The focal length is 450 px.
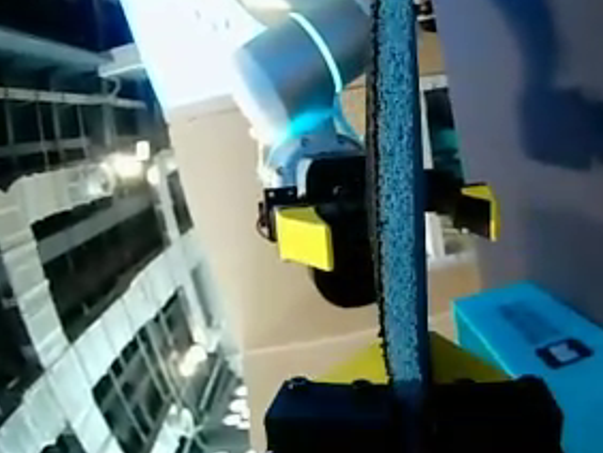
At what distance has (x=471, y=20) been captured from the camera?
68.9 centimetres

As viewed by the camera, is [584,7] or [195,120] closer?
[584,7]

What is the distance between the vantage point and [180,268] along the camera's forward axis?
6.922 metres

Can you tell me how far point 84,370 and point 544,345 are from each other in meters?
5.001

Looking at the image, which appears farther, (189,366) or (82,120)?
(189,366)

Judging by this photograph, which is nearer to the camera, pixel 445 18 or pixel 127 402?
pixel 445 18

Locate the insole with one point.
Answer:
(396, 174)

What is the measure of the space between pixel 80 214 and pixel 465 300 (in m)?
5.244

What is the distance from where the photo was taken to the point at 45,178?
4.407 m

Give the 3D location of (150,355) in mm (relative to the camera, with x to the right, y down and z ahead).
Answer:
(-2146, 1798, 5878)

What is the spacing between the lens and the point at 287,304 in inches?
105.93

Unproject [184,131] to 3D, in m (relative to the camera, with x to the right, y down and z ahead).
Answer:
(-0.642, -0.485, 2.353)

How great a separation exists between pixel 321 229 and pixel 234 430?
6.914m

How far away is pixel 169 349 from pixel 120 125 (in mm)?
3298

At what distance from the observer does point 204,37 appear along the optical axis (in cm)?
181.8

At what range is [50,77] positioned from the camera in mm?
4779

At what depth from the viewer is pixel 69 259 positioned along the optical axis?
4.697 m

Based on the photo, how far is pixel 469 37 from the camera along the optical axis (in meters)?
0.727
